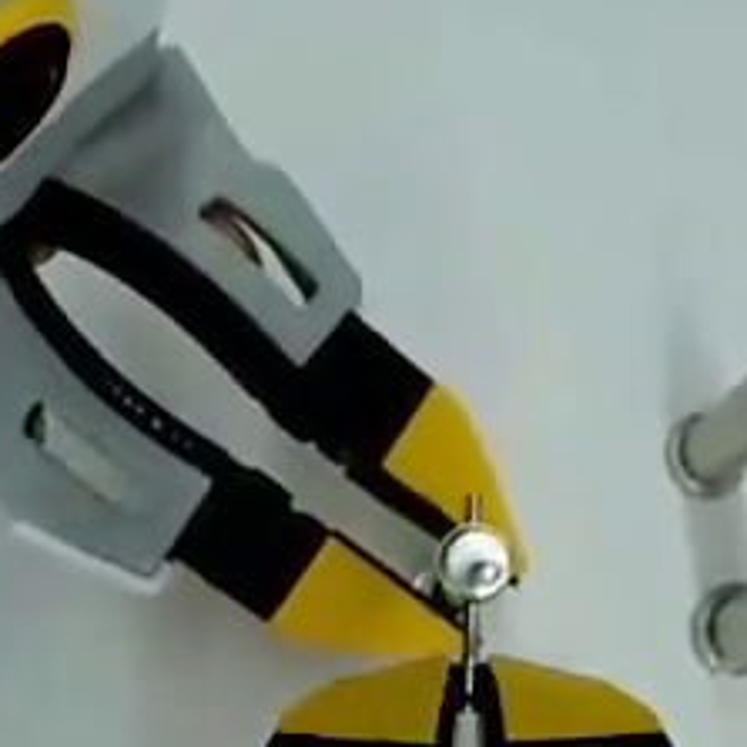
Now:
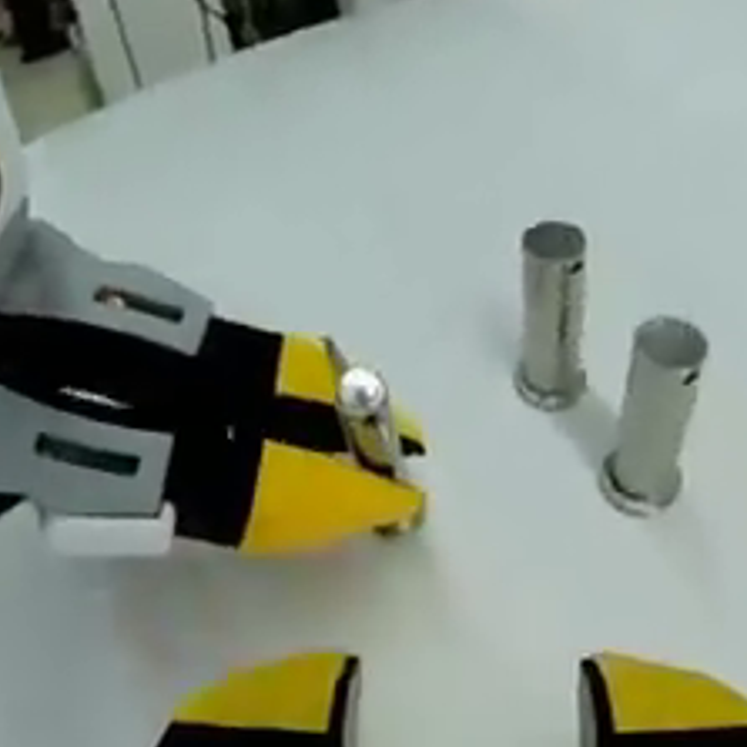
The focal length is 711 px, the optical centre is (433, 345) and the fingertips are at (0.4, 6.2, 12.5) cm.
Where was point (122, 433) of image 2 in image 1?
[145, 450]
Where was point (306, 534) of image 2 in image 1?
[337, 642]
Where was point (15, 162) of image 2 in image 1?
[118, 6]
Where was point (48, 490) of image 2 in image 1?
[21, 490]
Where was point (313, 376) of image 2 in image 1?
[439, 465]
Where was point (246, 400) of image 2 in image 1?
[335, 459]
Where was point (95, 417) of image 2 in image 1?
[120, 409]
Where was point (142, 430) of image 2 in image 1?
[175, 456]
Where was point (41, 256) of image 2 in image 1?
[164, 99]
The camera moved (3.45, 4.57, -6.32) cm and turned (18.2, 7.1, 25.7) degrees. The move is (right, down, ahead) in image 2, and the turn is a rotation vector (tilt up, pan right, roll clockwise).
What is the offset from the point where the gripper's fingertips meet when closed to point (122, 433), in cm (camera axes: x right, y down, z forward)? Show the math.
Same point in image 1: (145, 450)
Lens distortion: large, but it has little effect on this depth
Corrected for the turn = (145, 450) rotated by (-18.2, -7.1, -25.7) degrees = (137, 877)
Parallax in y = 877 − 433 = 444 px
Pixels from centre = 877 − 345 = 532 px
Depth = (focal length × move down − pixels from centre × move ahead) ÷ parallax = (711 × 4.57 − 532 × (-6.32)) ÷ 444 = (3249.27 − (-3362.24)) ÷ 444 = 6611.51 ÷ 444 = 14.9 cm
Right of the camera ≈ -7.0 cm
Down from the camera ≈ 2.0 cm
From the fingertips = (right, down, depth) − fingertips = (-7.0, 2.0, 14.9) − (0.4, 6.2, 12.5) = (-7.4, -4.2, 2.4) cm
Between the fingers? no
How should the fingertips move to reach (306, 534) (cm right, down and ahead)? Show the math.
Same point in image 1: (337, 642)
Lens distortion: large, but it has little effect on this depth
Corrected for the turn = (337, 642) rotated by (-18.2, -7.1, -25.7) degrees = (448, 999)
Parallax in y = 999 − 534 = 465 px
Pixels from centre = 999 − 345 = 654 px
Depth = (focal length × move down − pixels from centre × move ahead) ÷ parallax = (711 × 4.57 − 654 × (-6.32)) ÷ 465 = (3249.27 − (-4133.28)) ÷ 465 = 7382.55 ÷ 465 = 15.9 cm
Right of the camera ≈ -2.9 cm
Down from the camera ≈ 4.4 cm
From the fingertips = (right, down, depth) − fingertips = (-2.9, 4.4, 15.9) − (0.4, 6.2, 12.5) = (-3.3, -1.8, 3.4) cm
Between the fingers? no
